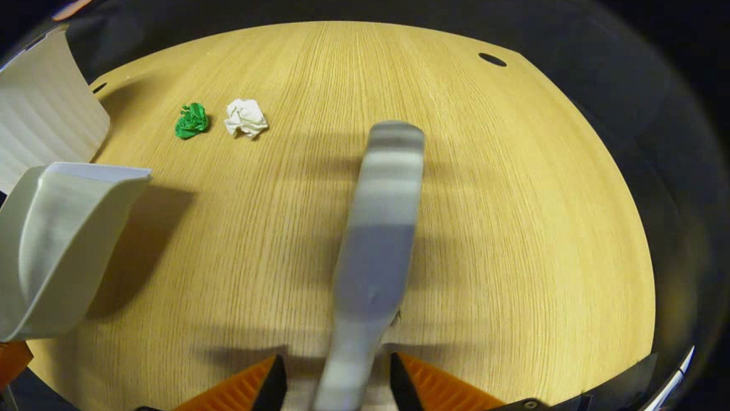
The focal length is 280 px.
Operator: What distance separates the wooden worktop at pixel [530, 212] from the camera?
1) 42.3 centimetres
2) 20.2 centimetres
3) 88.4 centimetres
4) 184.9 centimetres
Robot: 2
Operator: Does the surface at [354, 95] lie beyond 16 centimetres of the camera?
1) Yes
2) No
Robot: 1
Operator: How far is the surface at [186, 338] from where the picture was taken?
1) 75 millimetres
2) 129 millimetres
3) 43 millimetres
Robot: 2
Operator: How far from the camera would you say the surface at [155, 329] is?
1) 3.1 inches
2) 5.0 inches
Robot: 2
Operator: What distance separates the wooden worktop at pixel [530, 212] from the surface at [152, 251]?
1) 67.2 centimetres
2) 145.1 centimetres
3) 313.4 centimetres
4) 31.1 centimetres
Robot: 4
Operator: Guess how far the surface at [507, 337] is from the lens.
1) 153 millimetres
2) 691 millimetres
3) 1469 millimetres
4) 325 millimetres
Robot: 1
